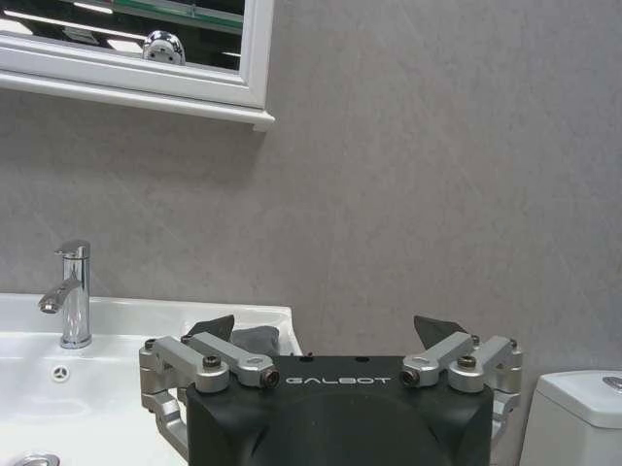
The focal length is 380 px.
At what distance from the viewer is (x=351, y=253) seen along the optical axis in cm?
84.3

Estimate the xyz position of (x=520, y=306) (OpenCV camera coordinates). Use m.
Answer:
(0.539, 0.179, 0.950)

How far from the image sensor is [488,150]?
87.6 cm

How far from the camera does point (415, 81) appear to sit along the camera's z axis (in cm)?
81.7

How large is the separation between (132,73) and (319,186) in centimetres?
39.8

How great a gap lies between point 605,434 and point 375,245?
655 mm

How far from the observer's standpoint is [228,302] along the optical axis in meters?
0.802

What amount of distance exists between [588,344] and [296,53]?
3.424 feet

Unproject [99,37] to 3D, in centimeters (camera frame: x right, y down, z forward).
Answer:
(-34.2, -32.9, 62.3)

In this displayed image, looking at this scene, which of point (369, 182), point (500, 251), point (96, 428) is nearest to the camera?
point (96, 428)

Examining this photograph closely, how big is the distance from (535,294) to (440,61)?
61.6 centimetres

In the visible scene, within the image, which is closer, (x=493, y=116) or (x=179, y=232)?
(x=179, y=232)

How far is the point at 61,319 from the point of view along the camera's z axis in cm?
71.5

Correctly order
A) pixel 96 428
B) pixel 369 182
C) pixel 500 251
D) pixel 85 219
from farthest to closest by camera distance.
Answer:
pixel 500 251 > pixel 369 182 > pixel 85 219 > pixel 96 428

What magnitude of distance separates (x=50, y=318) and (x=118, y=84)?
45.2 cm

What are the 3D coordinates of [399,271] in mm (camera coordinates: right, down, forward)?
(215, 82, 872)

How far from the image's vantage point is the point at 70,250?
25.01 inches

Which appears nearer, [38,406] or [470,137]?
[38,406]

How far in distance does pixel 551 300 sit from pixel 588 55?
1.970 feet

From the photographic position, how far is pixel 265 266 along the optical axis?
0.807 meters

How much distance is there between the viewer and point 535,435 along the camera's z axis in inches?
37.74

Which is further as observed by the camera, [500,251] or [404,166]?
[500,251]

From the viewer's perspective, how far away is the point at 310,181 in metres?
0.800
